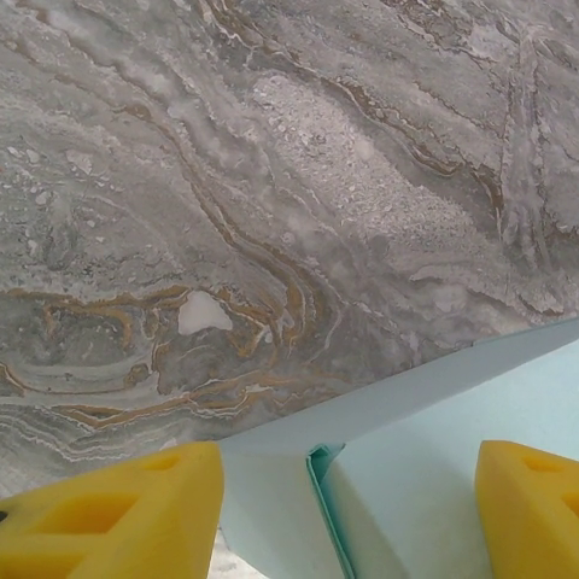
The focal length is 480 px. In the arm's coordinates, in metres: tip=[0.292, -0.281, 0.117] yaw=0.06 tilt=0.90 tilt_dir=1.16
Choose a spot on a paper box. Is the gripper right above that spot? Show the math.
Paper box: pixel (352, 487)
Spot straight below the gripper: (347, 468)
Gap right in the image ≈ -0.002 m
Gap up in the image ≈ -0.003 m
Image right, in the arm's axes = (cos(yaw), sin(yaw)) = (cos(0.06), sin(0.06)) = (0.998, 0.060)
Image up, in the arm's axes = (-sin(yaw), cos(yaw)) = (-0.060, 0.998)
Move = gap right · image right + gap up · image up = -0.002 · (0.998, 0.060) + (-0.003) · (-0.060, 0.998) = (-0.002, -0.003) m
New position = tip + move = (0.292, -0.281) + (-0.002, -0.003) = (0.290, -0.284) m
Length of the move = √((-0.002)² + (-0.003)²) = 0.004 m
Lined up (within 0.02 m)? 0.004 < 0.02, so yes
